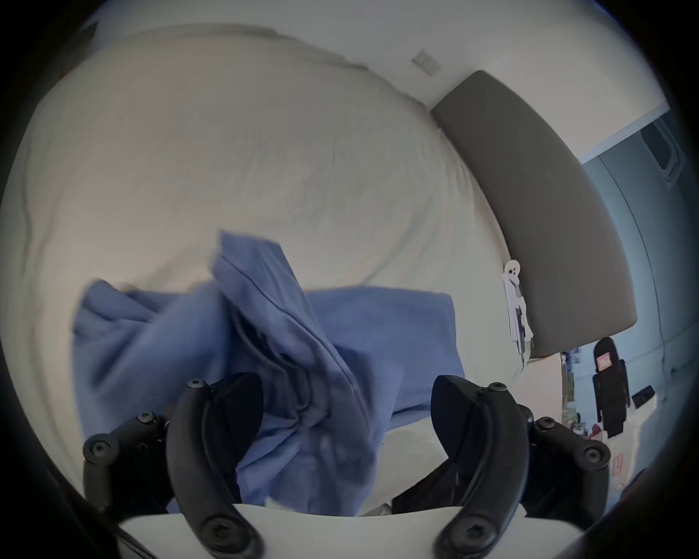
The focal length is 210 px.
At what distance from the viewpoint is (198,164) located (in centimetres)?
18.3

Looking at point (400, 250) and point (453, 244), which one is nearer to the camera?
point (400, 250)

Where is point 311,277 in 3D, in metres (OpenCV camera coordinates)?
(-0.041, -0.004, 0.221)

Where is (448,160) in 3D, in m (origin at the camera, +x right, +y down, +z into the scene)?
(0.463, -0.567, 0.799)

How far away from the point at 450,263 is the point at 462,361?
0.664ft

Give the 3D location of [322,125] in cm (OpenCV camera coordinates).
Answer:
(-5.6, -31.5, 34.3)

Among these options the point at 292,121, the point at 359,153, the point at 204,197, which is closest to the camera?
the point at 204,197

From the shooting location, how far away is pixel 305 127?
0.313 m

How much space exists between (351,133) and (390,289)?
37.1 cm

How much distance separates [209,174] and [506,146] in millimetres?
1121

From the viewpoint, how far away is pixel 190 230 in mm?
162

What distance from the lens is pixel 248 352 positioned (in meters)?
0.142

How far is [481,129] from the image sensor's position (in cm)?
73.6

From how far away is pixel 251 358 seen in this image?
0.464 feet

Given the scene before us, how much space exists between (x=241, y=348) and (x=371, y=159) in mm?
414

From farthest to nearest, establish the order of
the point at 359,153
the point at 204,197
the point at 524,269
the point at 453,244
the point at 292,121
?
the point at 524,269
the point at 453,244
the point at 359,153
the point at 292,121
the point at 204,197

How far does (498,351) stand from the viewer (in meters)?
0.419

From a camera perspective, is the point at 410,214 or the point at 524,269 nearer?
the point at 410,214

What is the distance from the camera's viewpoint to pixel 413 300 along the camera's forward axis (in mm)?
284

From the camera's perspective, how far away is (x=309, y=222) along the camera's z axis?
0.245m

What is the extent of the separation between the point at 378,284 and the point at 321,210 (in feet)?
0.403

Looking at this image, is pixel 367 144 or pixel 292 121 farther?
pixel 367 144

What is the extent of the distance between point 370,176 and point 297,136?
0.153m
